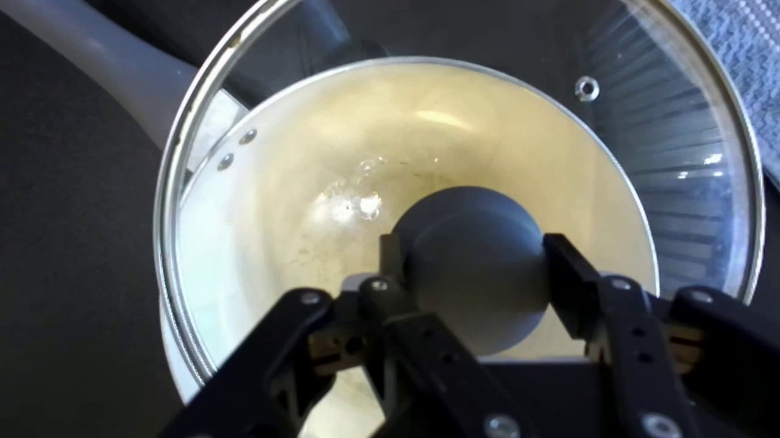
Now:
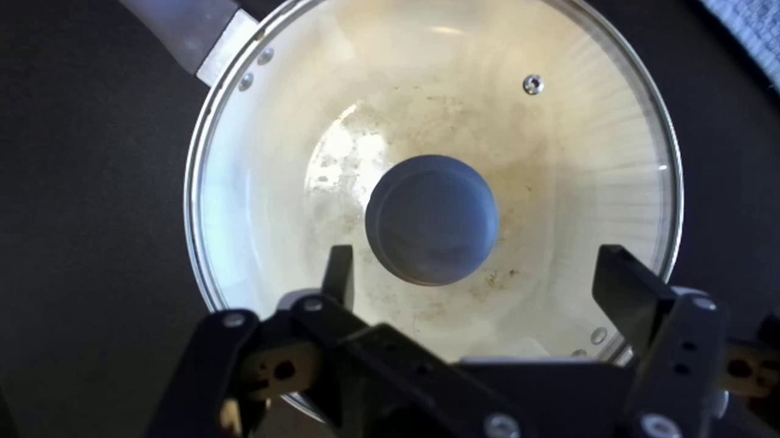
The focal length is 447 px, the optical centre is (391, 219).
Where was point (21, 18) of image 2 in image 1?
out of view
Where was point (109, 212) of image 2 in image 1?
[75, 290]
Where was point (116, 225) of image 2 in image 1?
[82, 304]
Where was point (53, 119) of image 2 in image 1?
[14, 193]
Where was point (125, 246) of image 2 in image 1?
[92, 326]
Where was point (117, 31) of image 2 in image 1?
[85, 102]
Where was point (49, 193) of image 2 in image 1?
[8, 271]
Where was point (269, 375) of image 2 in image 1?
on the gripper
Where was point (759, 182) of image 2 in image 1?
hidden
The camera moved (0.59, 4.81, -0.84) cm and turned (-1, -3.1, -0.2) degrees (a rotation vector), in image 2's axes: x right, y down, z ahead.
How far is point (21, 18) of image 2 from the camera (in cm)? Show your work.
Same point in image 1: out of view, so can't triangulate
Depth by eye ≈ 31.3 cm
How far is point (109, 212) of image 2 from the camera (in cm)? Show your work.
Same point in image 1: (75, 290)
Lens distortion: small
With the camera's turn undone = (75, 290) rotated by (1, 3.1, 0.2) degrees = (110, 279)
Disparity in y = 279 - 212 = 67 px
Pixels from centre = 279 - 219 = 60 px
Depth = (focal length · move down - pixels from centre · move ahead) / disparity = (447 · 4.81 - 60 · (-0.84)) / 67 = (2150.07 - (-50.4)) / 67 = 2200.47 / 67 = 32.8 cm
